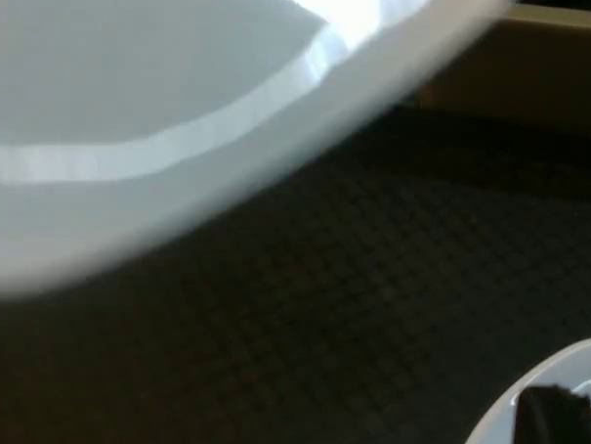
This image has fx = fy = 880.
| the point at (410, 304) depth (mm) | 398 |
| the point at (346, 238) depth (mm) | 428 |
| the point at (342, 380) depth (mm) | 370 |
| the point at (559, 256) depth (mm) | 419 |
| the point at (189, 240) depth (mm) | 428 |
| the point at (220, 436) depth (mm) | 352 |
